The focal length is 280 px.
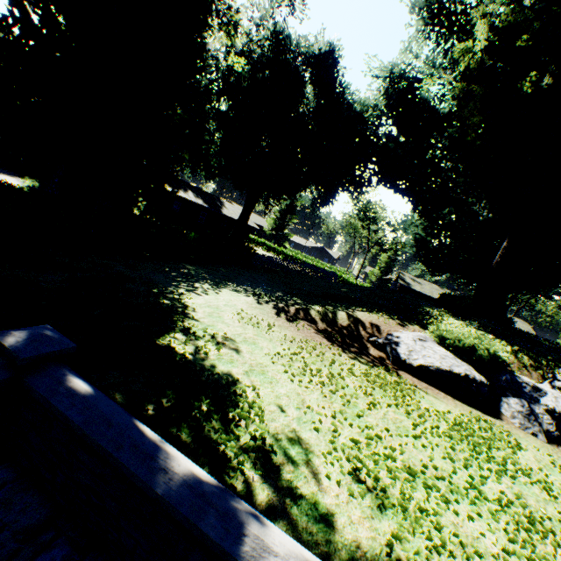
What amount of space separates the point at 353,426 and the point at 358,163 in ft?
113

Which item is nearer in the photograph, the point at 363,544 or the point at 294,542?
the point at 294,542

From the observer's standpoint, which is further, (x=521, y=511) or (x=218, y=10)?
(x=218, y=10)

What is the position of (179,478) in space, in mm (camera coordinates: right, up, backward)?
(-725, -1415, -2008)

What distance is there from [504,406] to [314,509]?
1051 centimetres

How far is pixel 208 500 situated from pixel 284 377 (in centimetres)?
436

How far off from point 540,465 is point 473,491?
13.8ft

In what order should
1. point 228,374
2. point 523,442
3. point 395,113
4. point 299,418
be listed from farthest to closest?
point 395,113, point 523,442, point 228,374, point 299,418

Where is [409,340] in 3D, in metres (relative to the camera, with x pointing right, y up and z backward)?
(5.42, -2.52, -11.75)

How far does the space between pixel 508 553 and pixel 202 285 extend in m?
11.1

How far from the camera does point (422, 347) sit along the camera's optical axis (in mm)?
11375

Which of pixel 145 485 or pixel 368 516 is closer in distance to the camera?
pixel 145 485

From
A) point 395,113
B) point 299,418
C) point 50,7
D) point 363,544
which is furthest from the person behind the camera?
point 395,113

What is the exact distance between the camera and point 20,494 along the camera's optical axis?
7.38 feet

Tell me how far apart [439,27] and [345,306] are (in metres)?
27.8

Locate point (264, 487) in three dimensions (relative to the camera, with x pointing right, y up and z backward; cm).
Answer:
(-19, -241, -326)

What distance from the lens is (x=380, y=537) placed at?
3.29 metres

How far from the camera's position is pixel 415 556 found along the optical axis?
3248mm

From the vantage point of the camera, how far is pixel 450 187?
26562mm

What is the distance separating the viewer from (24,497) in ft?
7.35

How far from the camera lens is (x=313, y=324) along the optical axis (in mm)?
11625

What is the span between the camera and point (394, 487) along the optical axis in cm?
423

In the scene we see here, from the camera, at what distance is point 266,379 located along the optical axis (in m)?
5.78
